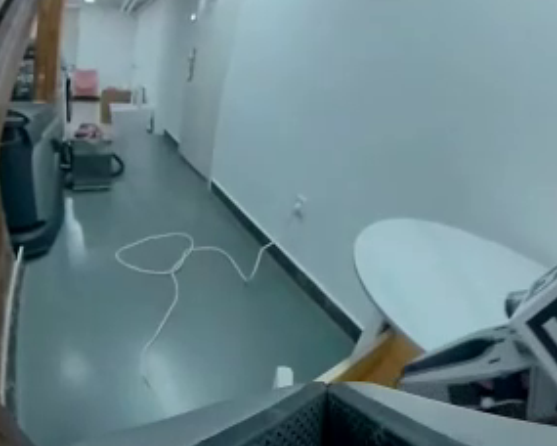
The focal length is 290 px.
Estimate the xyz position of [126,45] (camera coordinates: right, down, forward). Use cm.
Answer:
(-289.0, -327.9, 490.0)

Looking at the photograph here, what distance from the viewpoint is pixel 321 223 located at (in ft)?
4.667

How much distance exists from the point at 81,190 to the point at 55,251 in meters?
0.823

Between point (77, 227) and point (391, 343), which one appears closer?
point (391, 343)

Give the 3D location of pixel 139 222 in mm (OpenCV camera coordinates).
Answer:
(-908, -12, 1885)

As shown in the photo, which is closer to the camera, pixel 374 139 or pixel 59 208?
pixel 374 139

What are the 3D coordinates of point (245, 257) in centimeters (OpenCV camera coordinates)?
(-19.7, 20.1, 174.2)

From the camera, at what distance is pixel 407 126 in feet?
3.218

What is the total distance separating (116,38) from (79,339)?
5760 mm

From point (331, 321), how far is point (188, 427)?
1401mm

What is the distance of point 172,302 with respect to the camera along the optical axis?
4.317 feet

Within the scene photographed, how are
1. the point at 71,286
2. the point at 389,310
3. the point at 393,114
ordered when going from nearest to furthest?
the point at 389,310 → the point at 393,114 → the point at 71,286

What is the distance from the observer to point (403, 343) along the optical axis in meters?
0.506

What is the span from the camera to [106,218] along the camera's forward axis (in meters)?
1.843

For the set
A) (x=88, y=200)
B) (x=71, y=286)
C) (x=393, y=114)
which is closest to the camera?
(x=393, y=114)

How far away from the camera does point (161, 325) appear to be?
3.884 ft

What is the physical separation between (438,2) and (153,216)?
6.431 ft

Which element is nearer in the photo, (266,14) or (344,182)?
(344,182)

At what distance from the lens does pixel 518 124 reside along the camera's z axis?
0.663 meters

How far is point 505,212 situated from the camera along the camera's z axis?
719 millimetres

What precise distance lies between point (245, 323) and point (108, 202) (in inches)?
56.72

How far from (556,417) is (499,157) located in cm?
82.4

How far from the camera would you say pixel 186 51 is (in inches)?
118.90
